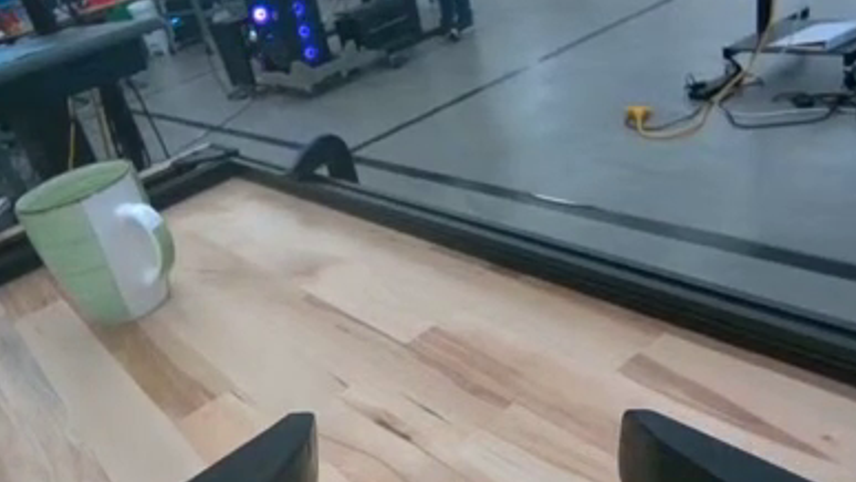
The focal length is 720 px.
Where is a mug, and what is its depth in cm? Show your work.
Location: (96, 228)
Opposite edges: (64, 175), (145, 312)
Apparent size = sqrt((145 - 64)^2 + (312 - 175)^2) = 159 px
Actual size: about 11.8 cm
Distance = focal length * actual size / apparent size = 720 * 11.8 / 159 = 53.4 cm
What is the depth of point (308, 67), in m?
4.751
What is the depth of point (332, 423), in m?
0.385
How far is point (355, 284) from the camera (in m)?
0.515
